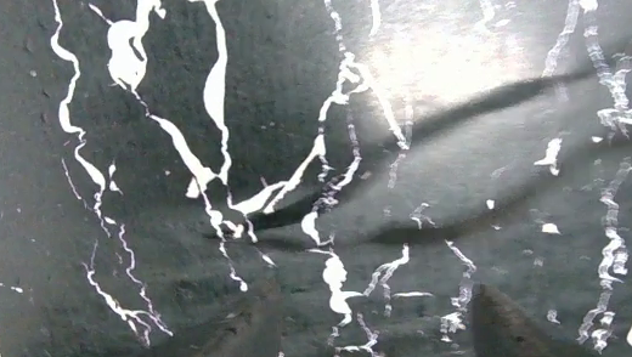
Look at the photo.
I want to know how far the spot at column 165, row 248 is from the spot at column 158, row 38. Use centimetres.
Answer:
7.8
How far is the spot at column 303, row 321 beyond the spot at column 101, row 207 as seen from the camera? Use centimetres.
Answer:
3.1
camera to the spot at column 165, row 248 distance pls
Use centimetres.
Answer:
20.7
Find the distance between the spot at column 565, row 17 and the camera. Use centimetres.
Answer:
18.3
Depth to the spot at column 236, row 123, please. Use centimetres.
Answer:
18.9
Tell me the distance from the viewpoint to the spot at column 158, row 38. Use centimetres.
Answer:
17.6
